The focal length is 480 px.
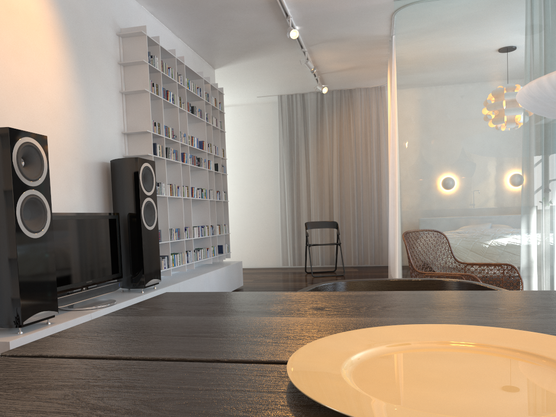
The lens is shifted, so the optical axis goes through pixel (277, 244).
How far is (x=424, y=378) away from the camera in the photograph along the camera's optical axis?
0.50m

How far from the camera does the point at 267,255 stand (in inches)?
322

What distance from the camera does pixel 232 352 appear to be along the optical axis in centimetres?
63

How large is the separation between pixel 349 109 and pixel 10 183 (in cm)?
593

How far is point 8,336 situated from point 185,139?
112 inches

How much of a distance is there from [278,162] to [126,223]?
479cm

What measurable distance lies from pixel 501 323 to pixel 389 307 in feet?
0.69

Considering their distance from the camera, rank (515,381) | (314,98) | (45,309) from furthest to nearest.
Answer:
(314,98)
(45,309)
(515,381)

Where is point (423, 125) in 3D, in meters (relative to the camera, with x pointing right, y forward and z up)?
(1.34, 4.40, 1.09)

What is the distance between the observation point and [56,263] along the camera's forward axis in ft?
9.15

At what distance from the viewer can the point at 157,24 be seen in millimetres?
4609

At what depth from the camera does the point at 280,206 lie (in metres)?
7.73

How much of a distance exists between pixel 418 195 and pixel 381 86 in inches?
138

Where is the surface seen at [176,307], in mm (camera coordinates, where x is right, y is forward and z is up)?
(-206, 972, -128)

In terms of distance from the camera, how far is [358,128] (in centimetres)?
737

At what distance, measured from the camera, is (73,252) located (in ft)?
9.66

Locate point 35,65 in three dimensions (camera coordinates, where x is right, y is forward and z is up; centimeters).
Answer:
(-148, 294, 110)

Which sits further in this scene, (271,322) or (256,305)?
(256,305)

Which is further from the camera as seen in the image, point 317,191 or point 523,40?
point 317,191

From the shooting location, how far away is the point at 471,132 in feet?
14.2

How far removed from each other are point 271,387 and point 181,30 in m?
5.07

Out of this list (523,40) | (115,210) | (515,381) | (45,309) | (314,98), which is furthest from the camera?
(314,98)

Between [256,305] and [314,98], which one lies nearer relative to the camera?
[256,305]
